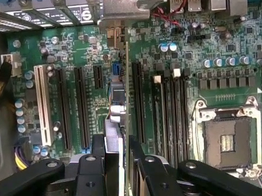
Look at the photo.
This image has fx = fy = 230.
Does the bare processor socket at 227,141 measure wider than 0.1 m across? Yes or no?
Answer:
No
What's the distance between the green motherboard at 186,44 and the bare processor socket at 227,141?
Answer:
0.118 m
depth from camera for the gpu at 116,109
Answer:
0.145 m
